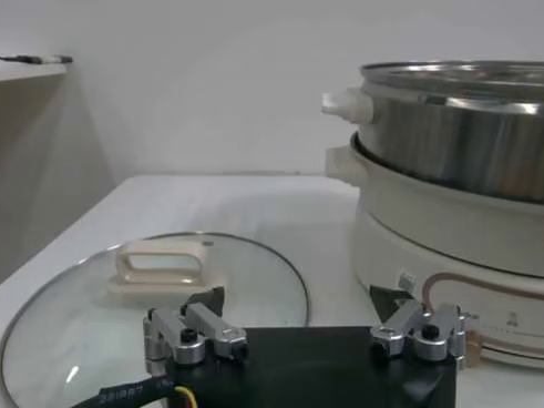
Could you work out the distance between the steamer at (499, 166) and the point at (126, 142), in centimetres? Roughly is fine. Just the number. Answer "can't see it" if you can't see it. 67
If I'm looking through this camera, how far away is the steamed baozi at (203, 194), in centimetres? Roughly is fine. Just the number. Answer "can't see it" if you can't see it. can't see it
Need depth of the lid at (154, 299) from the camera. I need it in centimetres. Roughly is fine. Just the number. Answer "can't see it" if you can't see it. 37
